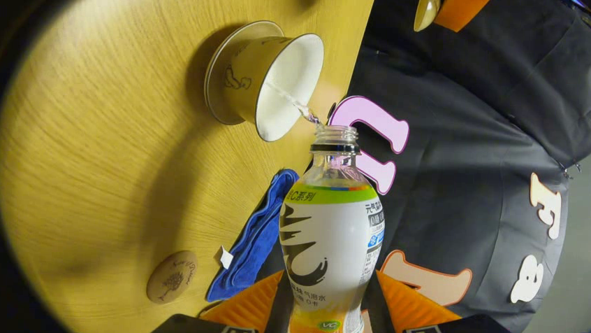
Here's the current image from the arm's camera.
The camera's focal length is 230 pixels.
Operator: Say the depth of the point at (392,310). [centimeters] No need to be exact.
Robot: 8
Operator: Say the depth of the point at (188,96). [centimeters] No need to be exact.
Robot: 14
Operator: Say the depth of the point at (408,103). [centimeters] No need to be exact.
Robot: 76
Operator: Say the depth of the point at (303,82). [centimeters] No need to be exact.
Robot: 18
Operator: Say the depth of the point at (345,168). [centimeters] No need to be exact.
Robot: 13
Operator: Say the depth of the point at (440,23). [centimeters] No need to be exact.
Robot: 14
